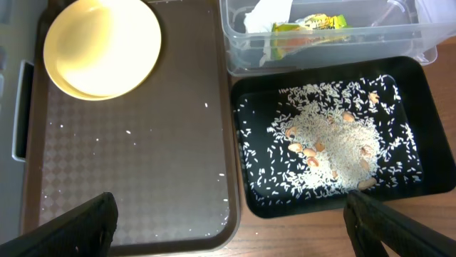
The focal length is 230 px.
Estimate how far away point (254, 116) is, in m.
0.348
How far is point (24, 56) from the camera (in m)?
0.345
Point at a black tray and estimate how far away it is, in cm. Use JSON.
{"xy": [257, 89], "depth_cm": 35.1}
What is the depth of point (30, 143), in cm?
33.5
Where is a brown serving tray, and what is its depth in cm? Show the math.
Position in the image: (140, 145)
Edges: (29, 127), (231, 127)
Size in the image = 231 - 29 = 202 px
Actual size ~ 30.0 cm
Depth = focal length * actual size / size in the image = 230 * 30.0 / 202 = 34.2 cm
